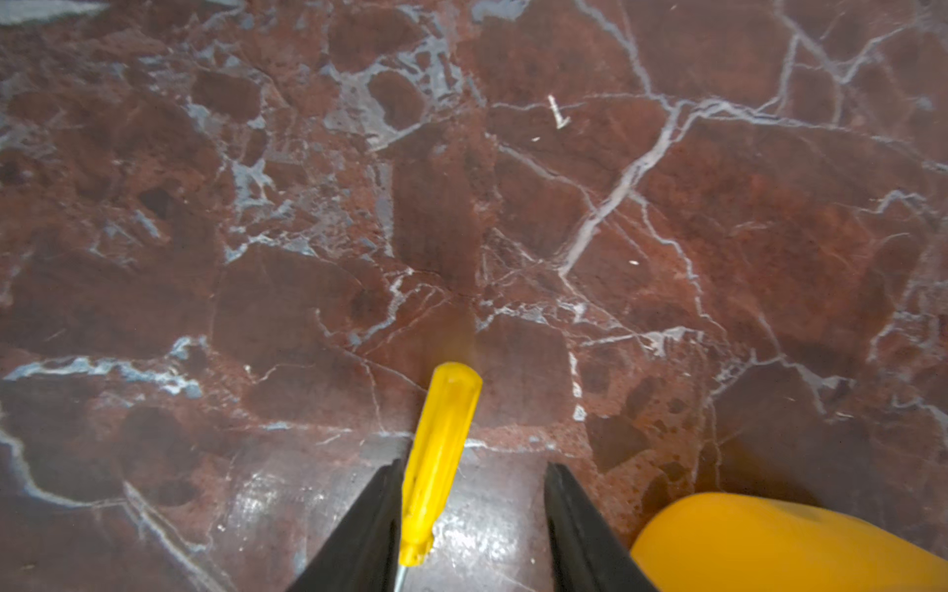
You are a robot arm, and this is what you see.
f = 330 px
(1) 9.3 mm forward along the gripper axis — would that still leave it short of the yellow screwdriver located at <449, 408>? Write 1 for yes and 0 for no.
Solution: 1
